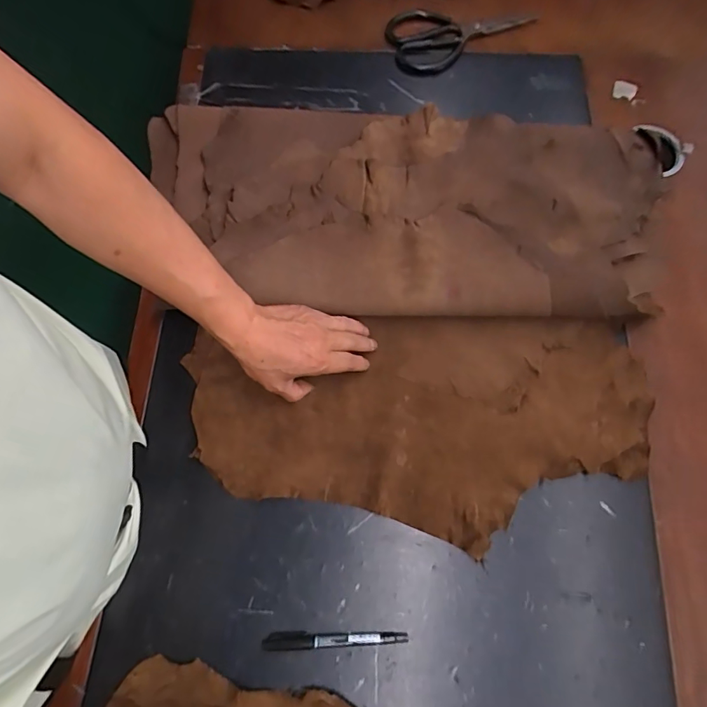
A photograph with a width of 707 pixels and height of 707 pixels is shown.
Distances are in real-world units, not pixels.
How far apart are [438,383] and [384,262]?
0.157 metres

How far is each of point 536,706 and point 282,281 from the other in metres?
0.516

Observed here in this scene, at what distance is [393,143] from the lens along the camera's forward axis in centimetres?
61.8

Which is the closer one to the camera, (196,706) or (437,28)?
(196,706)

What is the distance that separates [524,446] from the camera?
1.757ft

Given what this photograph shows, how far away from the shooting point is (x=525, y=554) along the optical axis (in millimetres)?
506

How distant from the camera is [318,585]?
1.615 feet

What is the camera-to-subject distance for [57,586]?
0.275 metres

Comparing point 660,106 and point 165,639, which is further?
point 660,106

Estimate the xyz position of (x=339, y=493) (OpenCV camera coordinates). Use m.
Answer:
(-0.015, 0.153, 0.517)

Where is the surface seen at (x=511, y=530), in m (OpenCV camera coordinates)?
(0.171, 0.191, 0.513)

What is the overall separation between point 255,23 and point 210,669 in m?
0.988

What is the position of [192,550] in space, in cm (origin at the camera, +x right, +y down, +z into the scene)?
(-16.9, 20.7, 49.9)

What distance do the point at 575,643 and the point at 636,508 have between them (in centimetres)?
15.7

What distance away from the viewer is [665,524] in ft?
1.768

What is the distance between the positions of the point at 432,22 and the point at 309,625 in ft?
2.898

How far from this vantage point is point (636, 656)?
18.92 inches

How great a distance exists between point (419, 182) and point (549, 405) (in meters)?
0.318

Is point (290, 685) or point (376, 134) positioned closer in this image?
point (290, 685)

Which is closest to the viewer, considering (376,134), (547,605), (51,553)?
(51,553)

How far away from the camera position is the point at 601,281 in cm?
58.4

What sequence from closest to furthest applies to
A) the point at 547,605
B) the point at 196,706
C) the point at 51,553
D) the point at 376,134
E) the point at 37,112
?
the point at 51,553 < the point at 37,112 < the point at 196,706 < the point at 547,605 < the point at 376,134

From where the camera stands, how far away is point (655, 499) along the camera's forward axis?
54.3 cm
